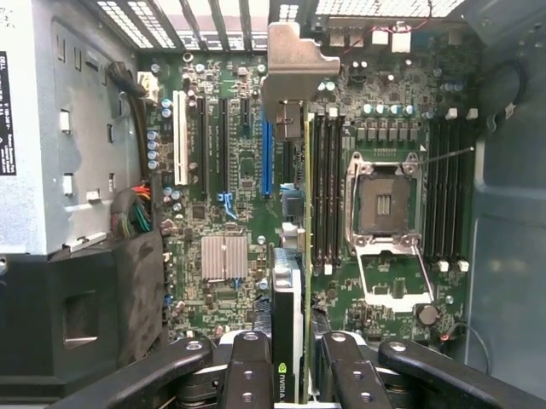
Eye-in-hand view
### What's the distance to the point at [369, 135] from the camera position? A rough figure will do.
322 millimetres

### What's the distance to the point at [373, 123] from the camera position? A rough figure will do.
325 millimetres

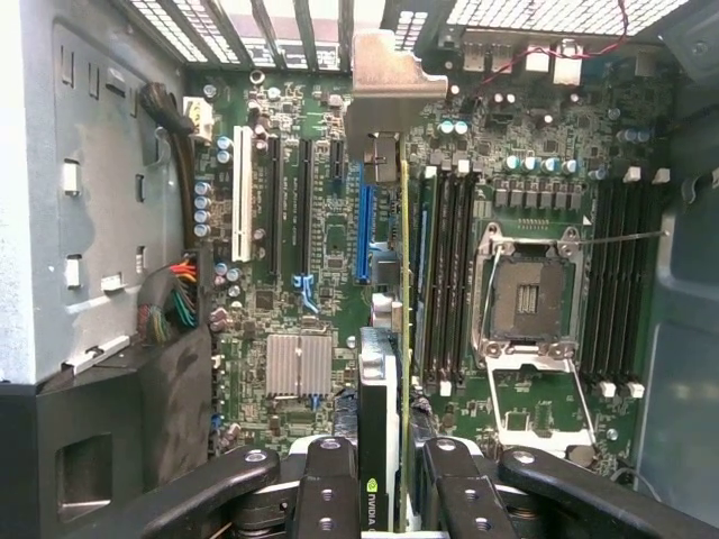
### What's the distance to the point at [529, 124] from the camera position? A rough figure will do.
296 millimetres

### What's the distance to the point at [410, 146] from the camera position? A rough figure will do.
296 millimetres

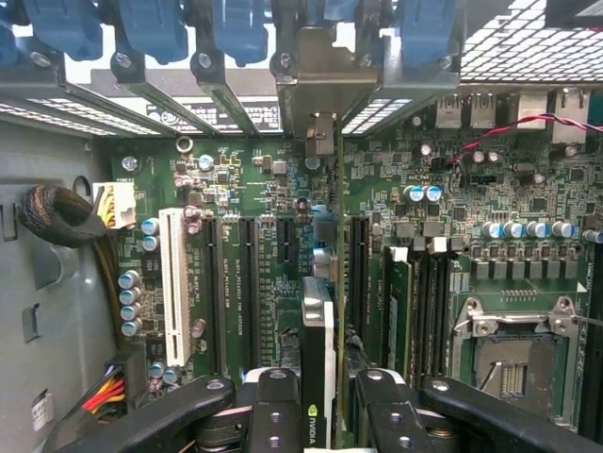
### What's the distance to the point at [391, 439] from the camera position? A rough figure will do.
72 millimetres

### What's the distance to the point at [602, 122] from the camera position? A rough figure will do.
203 millimetres

